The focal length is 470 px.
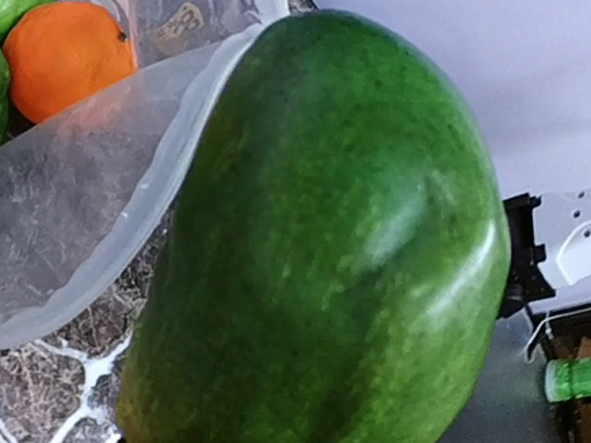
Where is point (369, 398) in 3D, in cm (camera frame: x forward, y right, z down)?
(5.5, 1.0, 2.2)

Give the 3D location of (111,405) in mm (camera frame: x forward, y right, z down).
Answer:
(241, -104, 108)

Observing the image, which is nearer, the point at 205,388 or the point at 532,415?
the point at 205,388

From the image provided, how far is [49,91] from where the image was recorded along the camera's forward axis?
0.625ft

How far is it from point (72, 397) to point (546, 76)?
55.7cm

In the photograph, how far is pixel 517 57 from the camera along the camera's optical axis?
0.482 metres

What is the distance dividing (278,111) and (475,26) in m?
0.525

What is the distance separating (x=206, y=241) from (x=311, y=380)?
0.022 m

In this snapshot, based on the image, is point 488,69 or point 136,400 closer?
point 136,400

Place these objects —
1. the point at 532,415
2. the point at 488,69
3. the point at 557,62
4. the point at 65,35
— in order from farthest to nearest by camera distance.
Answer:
1. the point at 532,415
2. the point at 488,69
3. the point at 557,62
4. the point at 65,35

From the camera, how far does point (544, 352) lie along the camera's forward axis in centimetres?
63.9

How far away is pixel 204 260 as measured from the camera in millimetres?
60

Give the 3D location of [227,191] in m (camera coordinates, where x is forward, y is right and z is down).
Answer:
(0.058, -0.009, -0.004)

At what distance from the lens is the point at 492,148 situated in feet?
1.852

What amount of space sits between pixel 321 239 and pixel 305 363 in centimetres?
1.6

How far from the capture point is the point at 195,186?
0.062 m

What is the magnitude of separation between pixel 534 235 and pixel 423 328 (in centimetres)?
31.5

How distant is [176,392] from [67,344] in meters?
0.209

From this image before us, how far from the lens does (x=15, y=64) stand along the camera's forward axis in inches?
7.31

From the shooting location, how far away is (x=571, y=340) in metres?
0.598

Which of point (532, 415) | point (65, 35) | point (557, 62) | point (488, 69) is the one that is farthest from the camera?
point (532, 415)

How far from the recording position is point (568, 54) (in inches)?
17.59

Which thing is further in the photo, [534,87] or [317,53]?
[534,87]
